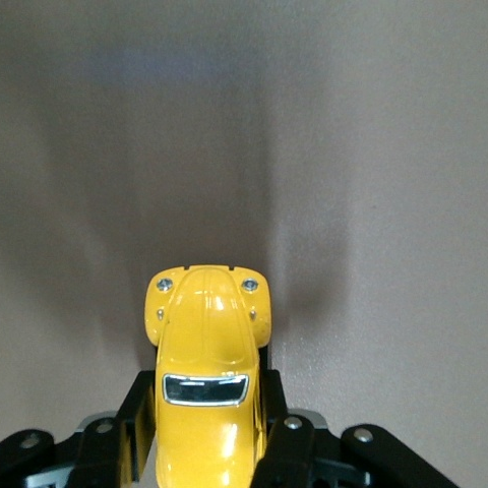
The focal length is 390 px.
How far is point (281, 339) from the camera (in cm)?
15.8
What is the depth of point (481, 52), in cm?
13.5
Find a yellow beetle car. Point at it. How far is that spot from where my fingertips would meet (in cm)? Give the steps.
Where the fingertips would meet: pixel (209, 388), depth ≈ 16.4 cm
Yellow beetle car: pixel (206, 312), depth ≈ 13.3 cm
Forward = object depth - fingertip depth = 13.3 - 16.4 = -3.1 cm
Right of the fingertips ≈ 0.1 cm
Down from the fingertips ≈ -3.7 cm
Straight-line distance = √(forward² + right² + down²) = √((-3.1)² + 0.1² + (-3.7)²) = 4.8 cm
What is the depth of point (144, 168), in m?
0.144
